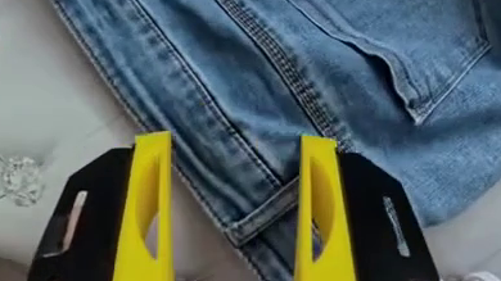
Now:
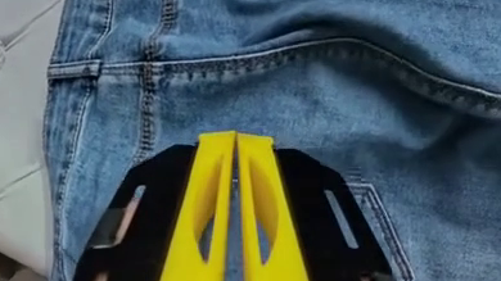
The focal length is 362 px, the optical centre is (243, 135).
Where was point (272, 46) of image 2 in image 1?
moved
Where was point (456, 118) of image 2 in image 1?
moved
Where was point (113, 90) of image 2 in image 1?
moved
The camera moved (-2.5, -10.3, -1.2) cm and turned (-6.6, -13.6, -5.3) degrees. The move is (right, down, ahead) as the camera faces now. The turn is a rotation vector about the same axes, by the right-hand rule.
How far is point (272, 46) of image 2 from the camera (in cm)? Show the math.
Same point in image 1: it moved, so can't triangulate
Estimated depth ≈ 19.3 cm
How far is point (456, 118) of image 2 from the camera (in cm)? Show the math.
Same point in image 1: it moved, so can't triangulate
Estimated depth ≈ 17.6 cm
